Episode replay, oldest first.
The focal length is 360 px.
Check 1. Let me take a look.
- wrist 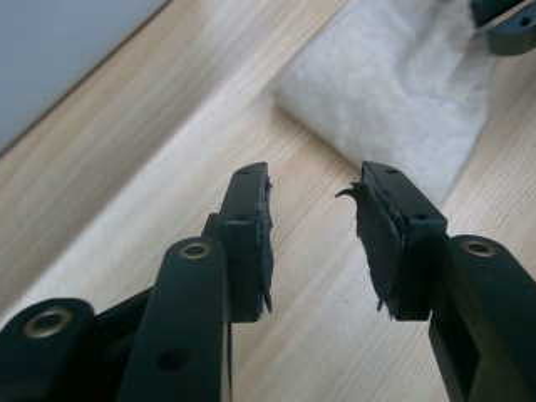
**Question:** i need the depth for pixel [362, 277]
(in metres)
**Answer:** 0.157

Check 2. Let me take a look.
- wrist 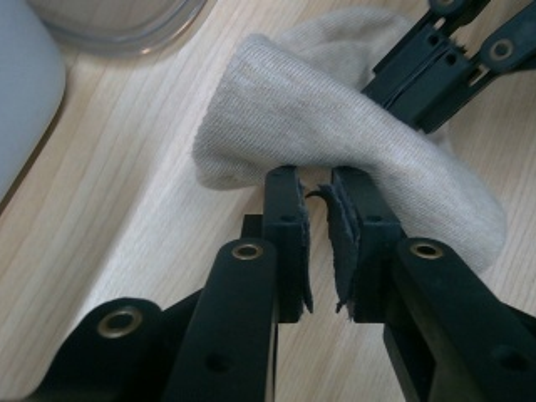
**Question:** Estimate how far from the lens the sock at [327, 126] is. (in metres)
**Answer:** 0.079

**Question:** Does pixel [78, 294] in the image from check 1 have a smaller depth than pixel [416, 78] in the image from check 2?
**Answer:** Nope

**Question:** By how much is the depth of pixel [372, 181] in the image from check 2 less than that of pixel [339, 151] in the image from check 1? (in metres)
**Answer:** 0.071

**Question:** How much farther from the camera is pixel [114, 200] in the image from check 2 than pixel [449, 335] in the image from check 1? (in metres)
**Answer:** 0.068

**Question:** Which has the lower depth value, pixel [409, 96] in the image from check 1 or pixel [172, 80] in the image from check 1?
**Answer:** pixel [409, 96] in the image from check 1

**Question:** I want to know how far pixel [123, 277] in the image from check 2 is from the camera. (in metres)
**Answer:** 0.134

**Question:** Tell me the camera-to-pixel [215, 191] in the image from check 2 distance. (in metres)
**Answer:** 0.139

